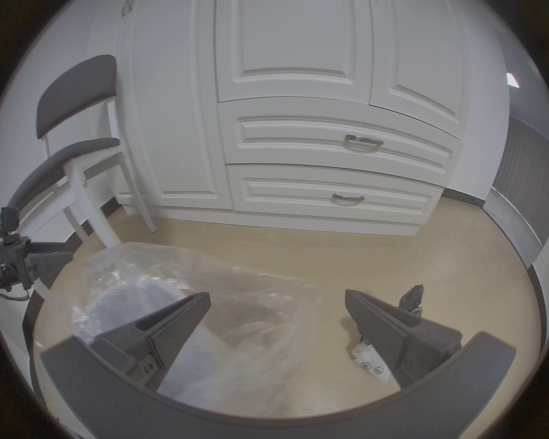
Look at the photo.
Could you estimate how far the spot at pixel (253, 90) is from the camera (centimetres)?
30.0 centimetres.
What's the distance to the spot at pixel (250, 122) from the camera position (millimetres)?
353 millimetres.
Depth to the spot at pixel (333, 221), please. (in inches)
20.9 inches.
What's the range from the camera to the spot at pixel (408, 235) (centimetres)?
51.6 centimetres.
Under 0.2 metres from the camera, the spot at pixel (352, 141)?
No.
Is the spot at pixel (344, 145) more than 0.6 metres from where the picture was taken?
No.
